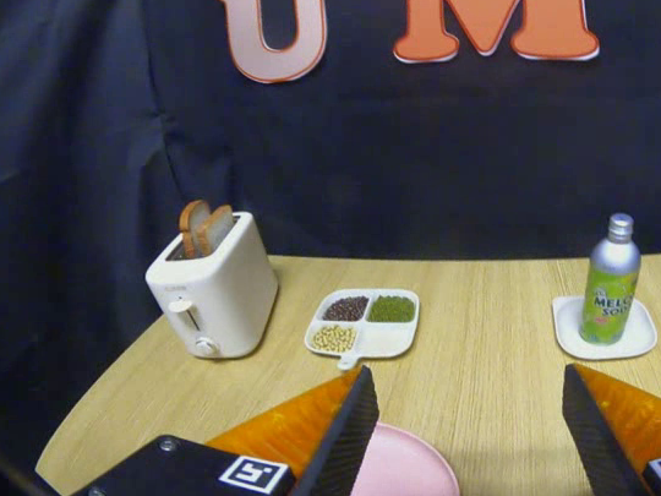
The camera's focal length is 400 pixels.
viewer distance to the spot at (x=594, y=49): 463 mm
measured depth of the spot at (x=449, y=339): 509 mm
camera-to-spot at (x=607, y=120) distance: 517 mm
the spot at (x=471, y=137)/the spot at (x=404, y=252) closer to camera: The spot at (x=471, y=137)
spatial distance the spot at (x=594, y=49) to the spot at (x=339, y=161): 545 mm
